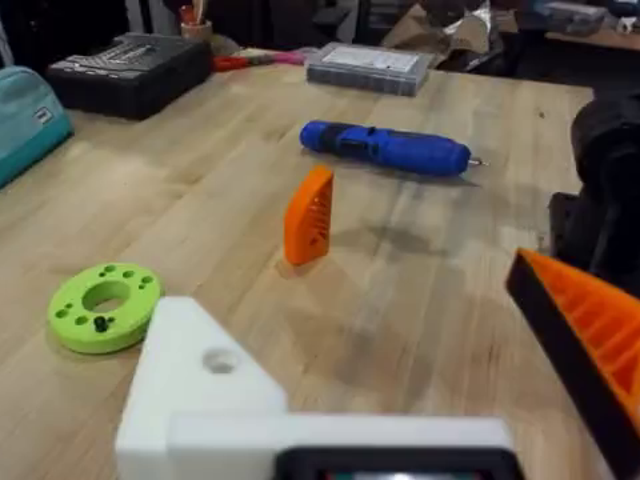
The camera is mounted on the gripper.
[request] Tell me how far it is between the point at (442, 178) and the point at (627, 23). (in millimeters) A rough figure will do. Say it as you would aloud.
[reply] One thousand two hundred seventeen millimetres
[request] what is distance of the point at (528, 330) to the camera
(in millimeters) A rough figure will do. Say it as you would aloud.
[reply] Three hundred ninety-six millimetres
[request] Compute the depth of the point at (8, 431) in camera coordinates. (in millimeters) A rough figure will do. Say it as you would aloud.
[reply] Three hundred two millimetres
